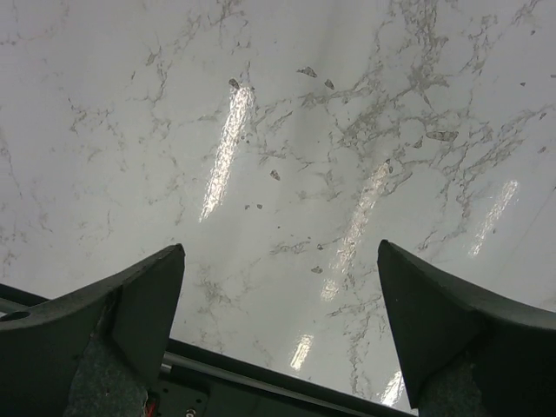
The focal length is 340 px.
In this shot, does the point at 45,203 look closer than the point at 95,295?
No

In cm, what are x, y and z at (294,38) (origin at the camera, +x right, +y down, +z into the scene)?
(0.9, -13.8, 27.2)

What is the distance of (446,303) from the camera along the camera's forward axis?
0.288 ft

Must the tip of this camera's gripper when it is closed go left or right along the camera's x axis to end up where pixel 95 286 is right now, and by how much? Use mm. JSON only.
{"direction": "left", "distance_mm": 51}

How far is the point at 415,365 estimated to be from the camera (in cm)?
10.7

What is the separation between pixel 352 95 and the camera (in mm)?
284

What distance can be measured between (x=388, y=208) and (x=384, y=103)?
93mm

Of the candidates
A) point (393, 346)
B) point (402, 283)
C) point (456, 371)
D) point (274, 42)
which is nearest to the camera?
point (456, 371)

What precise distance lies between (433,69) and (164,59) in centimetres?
22.1

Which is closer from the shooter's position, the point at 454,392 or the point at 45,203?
the point at 454,392

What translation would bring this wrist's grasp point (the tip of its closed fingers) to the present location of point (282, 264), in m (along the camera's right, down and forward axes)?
(0.001, 0.036, 0.190)

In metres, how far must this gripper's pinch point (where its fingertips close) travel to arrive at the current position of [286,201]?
0.17

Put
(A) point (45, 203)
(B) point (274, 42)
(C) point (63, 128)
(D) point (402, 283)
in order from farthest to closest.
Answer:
(A) point (45, 203) > (C) point (63, 128) > (B) point (274, 42) > (D) point (402, 283)

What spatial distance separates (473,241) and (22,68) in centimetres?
43.5

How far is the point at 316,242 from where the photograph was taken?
1.082 ft

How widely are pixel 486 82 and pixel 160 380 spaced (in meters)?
0.44

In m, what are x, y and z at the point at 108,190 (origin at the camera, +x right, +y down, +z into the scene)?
(-0.168, -0.018, 0.325)

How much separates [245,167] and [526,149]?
0.801 ft

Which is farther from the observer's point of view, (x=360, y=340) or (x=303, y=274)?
(x=360, y=340)

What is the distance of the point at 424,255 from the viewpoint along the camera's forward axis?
1.074 feet

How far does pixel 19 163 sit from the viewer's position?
32.2 cm

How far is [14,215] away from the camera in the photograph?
1.116 ft

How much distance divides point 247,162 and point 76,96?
0.16 m

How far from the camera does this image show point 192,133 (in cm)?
30.2

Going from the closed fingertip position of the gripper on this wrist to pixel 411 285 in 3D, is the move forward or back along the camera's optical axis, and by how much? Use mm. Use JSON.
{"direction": "back", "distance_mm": 38}

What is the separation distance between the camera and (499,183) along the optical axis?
0.30 metres

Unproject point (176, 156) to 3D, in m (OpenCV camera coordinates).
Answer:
(-0.097, -0.048, 0.310)
